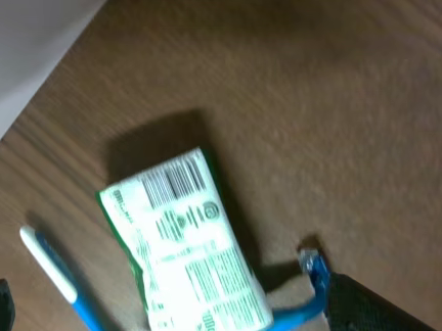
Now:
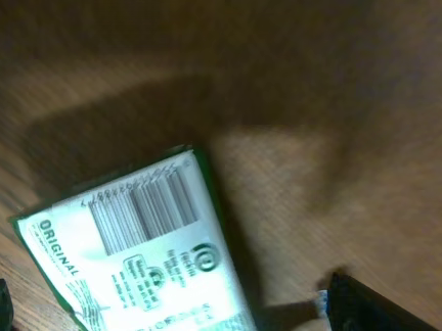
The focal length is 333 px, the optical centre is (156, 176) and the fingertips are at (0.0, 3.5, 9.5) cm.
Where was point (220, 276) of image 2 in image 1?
[220, 222]
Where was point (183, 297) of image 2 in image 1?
[197, 235]
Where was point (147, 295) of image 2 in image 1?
[176, 232]
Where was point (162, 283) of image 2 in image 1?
[184, 225]
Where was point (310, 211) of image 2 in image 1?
[285, 193]
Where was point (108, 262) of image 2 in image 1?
[154, 212]
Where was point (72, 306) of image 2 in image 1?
[129, 249]
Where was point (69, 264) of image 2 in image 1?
[129, 216]
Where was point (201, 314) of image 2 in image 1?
[208, 246]
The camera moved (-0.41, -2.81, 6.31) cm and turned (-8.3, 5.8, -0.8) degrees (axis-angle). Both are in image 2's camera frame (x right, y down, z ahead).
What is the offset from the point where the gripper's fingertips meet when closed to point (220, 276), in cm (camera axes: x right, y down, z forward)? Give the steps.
In image 1: (220, 222)
Lens distortion: small
Corrected for the turn = (220, 222) rotated by (8.3, -5.8, 0.8) degrees = (185, 174)
Disparity in y = 174 - 276 = -102 px
Pixels from centre = 174 - 176 = -2 px
Depth = (focal length * move down - pixels from centre * move ahead) / disparity = (333 * (-2.81) - (-2) * 6.31) / (-102) = (-935.73 - (-12.62)) / (-102) = -923.11 / (-102) = 9.1 cm
Right of the camera = (x - centre x) * depth / focal length = (220 - 156) * 9.1 / 333 = 1.7 cm
Down from the camera = (y - centre y) * depth / focal length = (276 - 176) * 9.1 / 333 = 2.7 cm
From the fingertips = (right, down, depth) - fingertips = (1.7, 2.7, 9.1) - (0.0, 3.5, 9.5) = (1.7, -0.8, -0.4) cm
Between the fingers? yes
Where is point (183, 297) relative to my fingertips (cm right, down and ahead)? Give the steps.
In image 1: (197, 235)
Lens distortion: small
Corrected for the turn = (197, 235) rotated by (8.3, -5.8, 0.8) degrees = (162, 186)
Disparity in y = 186 - 297 = -111 px
Pixels from centre = 186 - 176 = 10 px
Depth = (focal length * move down - pixels from centre * move ahead) / disparity = (333 * (-2.81) - 10 * 6.31) / (-111) = (-935.73 - 63.1) / (-111) = -998.83 / (-111) = 9.0 cm
Right of the camera = (x - centre x) * depth / focal length = (183 - 156) * 9.0 / 333 = 0.7 cm
Down from the camera = (y - centre y) * depth / focal length = (297 - 176) * 9.0 / 333 = 3.3 cm
From the fingertips = (right, down, depth) - fingertips = (0.7, 3.3, 9.0) - (0.0, 3.5, 9.5) = (0.7, -0.2, -0.5) cm
Between the fingers? yes
